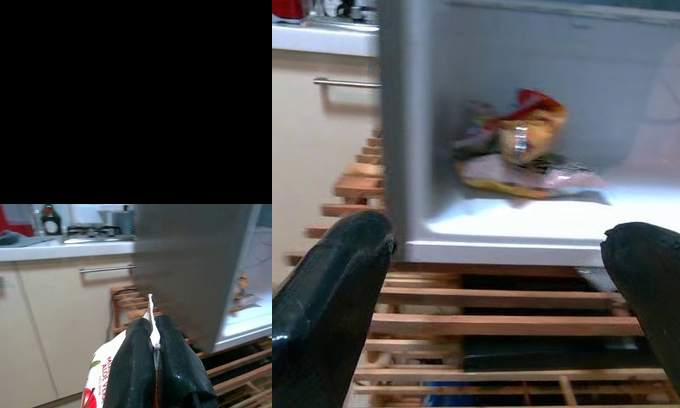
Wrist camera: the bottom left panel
more remote of the white packet @ [102, 374] and the spot at pixel [127, 274]	The spot at pixel [127, 274]
farther from camera (the spot at pixel [103, 356] vs the spot at pixel [38, 368])	The spot at pixel [38, 368]
the spot at pixel [30, 233] vs the spot at pixel [141, 343] nearer camera	The spot at pixel [141, 343]
sensor-to-spot at pixel [9, 295] distance	22.5 inches
the spot at pixel [49, 389] distance from viewpoint	31.9 inches
real distance the spot at pixel [9, 295] to the white packet @ [102, 374]	24.2 inches
